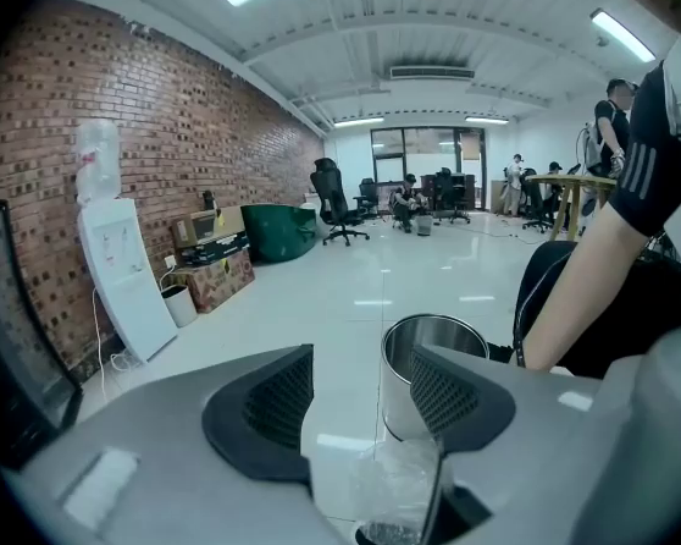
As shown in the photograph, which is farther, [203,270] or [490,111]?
[490,111]

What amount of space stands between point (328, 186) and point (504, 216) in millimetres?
4280

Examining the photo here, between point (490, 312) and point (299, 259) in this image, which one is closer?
point (490, 312)

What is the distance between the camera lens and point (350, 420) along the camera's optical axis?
0.501 meters

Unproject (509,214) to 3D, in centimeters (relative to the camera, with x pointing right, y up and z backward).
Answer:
(433.0, 144.7, -347.5)

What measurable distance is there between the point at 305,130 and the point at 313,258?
10.777 feet

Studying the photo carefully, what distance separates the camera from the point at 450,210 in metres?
3.577

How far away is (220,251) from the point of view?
1.333 metres

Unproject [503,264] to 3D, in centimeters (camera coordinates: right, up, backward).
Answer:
(143.4, 4.8, -127.4)

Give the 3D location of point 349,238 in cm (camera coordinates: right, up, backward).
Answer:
(13.5, 51.0, -275.5)

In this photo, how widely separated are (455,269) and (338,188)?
1661 mm

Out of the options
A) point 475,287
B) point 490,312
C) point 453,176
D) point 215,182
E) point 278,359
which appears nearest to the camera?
point 278,359

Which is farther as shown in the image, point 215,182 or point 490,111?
point 490,111

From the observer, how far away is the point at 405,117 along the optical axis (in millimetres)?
3621

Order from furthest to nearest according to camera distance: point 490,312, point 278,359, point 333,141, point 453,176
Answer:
point 333,141 > point 453,176 > point 490,312 > point 278,359

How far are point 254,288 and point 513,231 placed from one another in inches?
142.38

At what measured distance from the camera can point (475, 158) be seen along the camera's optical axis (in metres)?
3.759

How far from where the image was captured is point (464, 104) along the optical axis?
2593 mm

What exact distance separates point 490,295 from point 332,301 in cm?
102.2

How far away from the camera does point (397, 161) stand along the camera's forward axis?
4.300 m

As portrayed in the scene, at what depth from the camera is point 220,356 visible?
81.5 centimetres

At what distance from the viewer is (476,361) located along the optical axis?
0.058 meters

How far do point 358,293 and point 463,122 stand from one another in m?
5.505
